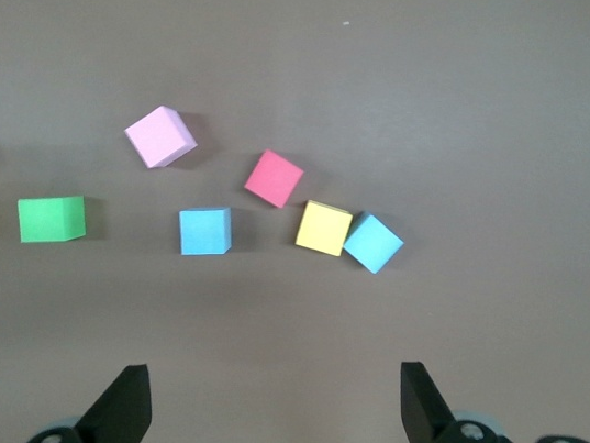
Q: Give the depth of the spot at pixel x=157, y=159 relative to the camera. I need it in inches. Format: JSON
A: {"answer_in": 22.6}
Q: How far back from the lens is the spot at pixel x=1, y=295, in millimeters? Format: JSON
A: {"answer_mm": 665}
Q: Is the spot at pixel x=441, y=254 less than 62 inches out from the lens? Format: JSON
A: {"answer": true}
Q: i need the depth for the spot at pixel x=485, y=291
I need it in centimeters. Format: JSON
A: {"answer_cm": 64.4}
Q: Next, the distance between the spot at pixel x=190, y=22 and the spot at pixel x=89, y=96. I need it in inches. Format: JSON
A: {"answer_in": 7.2}
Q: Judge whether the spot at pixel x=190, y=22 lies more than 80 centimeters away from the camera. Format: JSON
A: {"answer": false}
